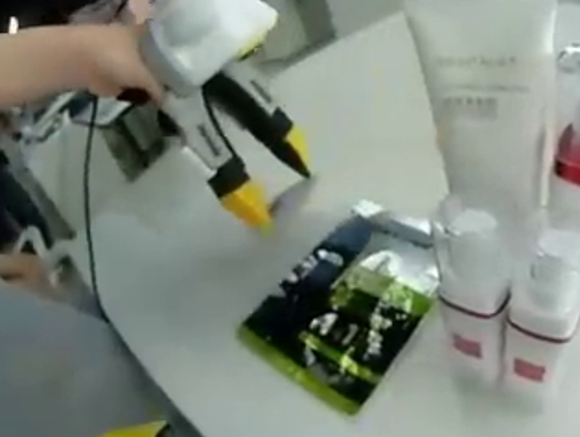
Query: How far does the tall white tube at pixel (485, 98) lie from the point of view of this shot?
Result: about 13.8 centimeters
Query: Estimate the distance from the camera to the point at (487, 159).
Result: about 15.1 centimeters
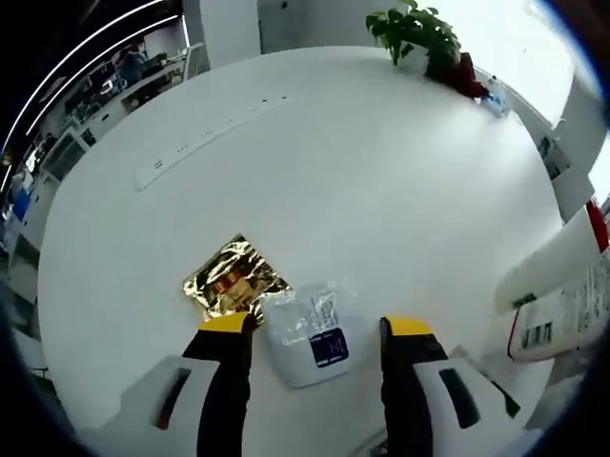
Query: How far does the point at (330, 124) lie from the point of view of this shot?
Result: about 23.9 centimeters
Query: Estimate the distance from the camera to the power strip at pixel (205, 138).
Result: about 23.4 centimeters
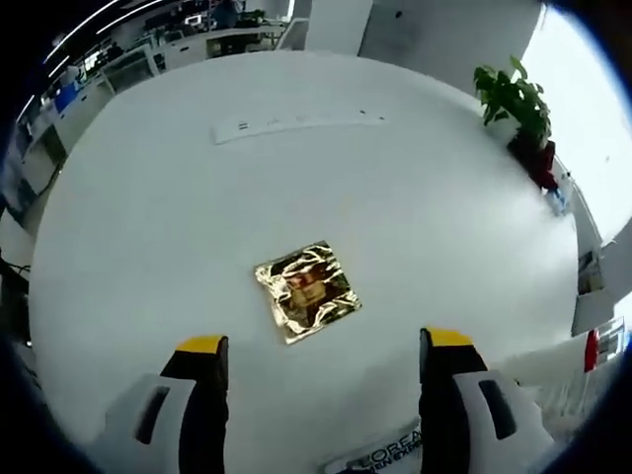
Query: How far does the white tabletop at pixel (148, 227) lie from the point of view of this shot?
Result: about 15.9 centimeters
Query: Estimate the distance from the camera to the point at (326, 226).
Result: about 19.0 centimeters
